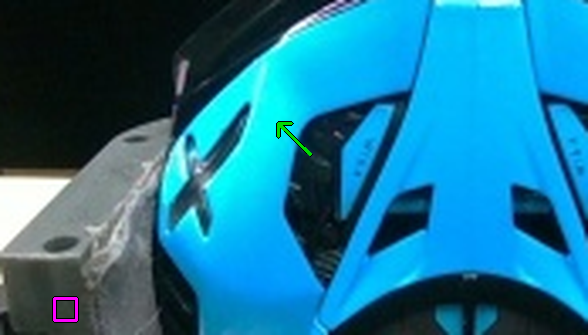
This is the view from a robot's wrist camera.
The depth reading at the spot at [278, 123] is 0.077 metres.
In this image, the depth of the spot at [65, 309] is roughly 0.078 metres.
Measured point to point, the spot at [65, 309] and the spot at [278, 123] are 0.029 metres apart.
